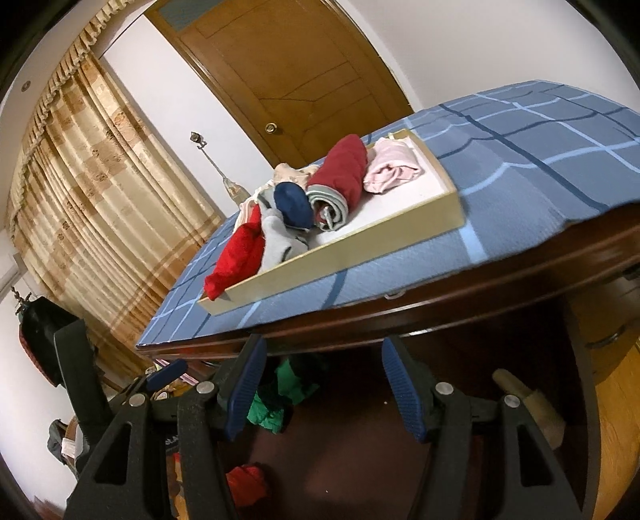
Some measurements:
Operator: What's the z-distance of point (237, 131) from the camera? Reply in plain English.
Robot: About 1155 mm from the camera.
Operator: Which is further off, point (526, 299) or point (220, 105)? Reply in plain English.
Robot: My answer is point (220, 105).
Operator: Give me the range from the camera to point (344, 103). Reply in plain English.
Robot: Roughly 1118 mm from the viewpoint.
